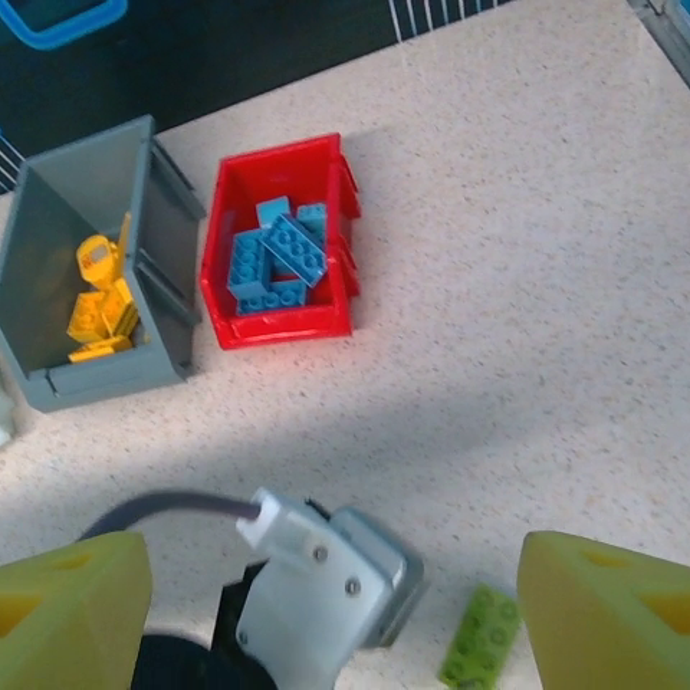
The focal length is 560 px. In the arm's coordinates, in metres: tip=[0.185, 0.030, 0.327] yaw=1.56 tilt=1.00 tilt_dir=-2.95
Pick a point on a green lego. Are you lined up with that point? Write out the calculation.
Green lego: at (486, 633)
Spot straight below the gripper: (481, 635)
Offset right in the picture ≈ 0.003 m
Offset up in the picture ≈ 0.001 m
Picture right, in the arm's axes = (cos(yaw), sin(yaw)) = (cos(1.56), sin(1.56)) = (0.011, 1.000)
Picture up, in the arm's axes = (-sin(yaw), cos(yaw)) = (-1.000, 0.011)
Move = offset right * picture right + offset up * picture up = 0.003 * (0.011, 1.000) + 0.001 * (-1.000, 0.011) = (-0.001, 0.003) m
New position = tip + move = (0.185, 0.030) + (-0.001, 0.003) = (0.184, 0.033) m
Length of the move = sqrt((-0.001)^2 + 0.003^2) = 0.003 m
Lined up (within 0.02 m)? 0.003 < 0.02, so yes
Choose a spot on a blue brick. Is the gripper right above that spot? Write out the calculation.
Blue brick: at (291, 243)
Spot straight below the gripper: (481, 635)
Offset right in the picture ≈ -0.118 m
Offset up in the picture ≈ 0.313 m
Picture right, in the arm's axes = (cos(yaw), sin(yaw)) = (cos(1.56), sin(1.56)) = (0.011, 1.000)
Picture up, in the arm's axes = (-sin(yaw), cos(yaw)) = (-1.000, 0.011)
Move = offset right * picture right + offset up * picture up = -0.118 * (0.011, 1.000) + 0.313 * (-1.000, 0.011) = (-0.314, -0.115) m
New position = tip + move = (0.185, 0.030) + (-0.314, -0.115) = (-0.129, -0.085) m
Length of the move = sqrt((-0.314)^2 + (-0.115)^2) = 0.334 m
Lined up (within 0.02 m)? 0.334 >= 0.02, so no
